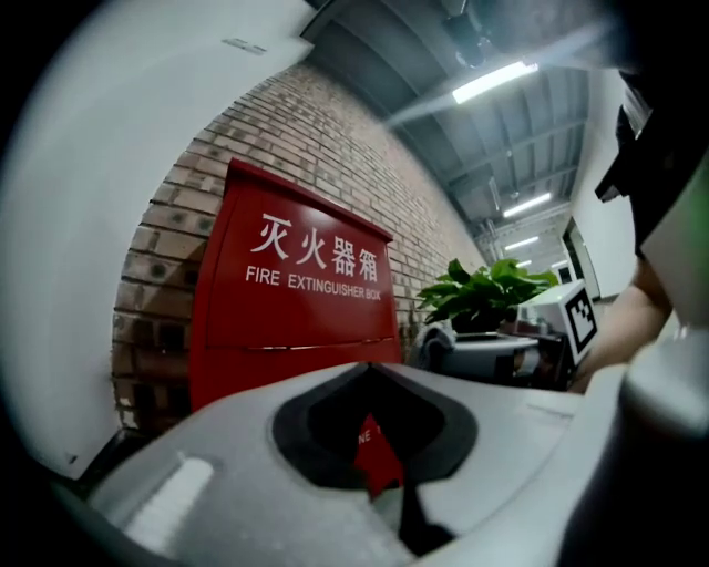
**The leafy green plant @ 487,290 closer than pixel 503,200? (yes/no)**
Yes.

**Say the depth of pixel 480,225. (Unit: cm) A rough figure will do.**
327 centimeters.

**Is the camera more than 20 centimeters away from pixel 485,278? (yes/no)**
Yes.

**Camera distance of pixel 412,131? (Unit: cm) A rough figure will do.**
186 centimeters.

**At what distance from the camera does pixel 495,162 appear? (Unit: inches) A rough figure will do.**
81 inches.

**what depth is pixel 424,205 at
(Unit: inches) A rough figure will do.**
55 inches.

